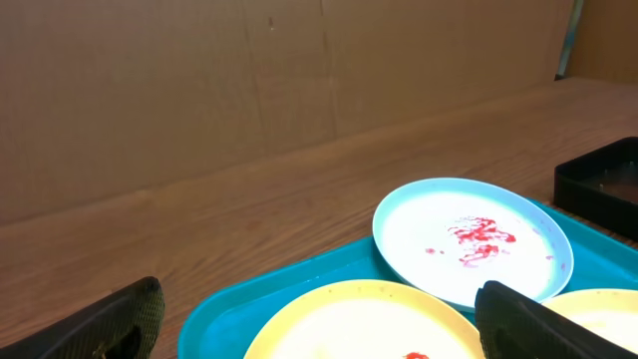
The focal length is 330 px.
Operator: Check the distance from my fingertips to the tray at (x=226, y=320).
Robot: 9.6 inches.
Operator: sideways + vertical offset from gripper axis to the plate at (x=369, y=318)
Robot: Right 1.7 inches, then down 6.3 inches.
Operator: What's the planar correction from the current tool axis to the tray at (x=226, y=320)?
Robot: Left 3.4 inches, then down 7.0 inches.
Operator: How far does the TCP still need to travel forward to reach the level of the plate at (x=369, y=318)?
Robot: 5.1 inches.
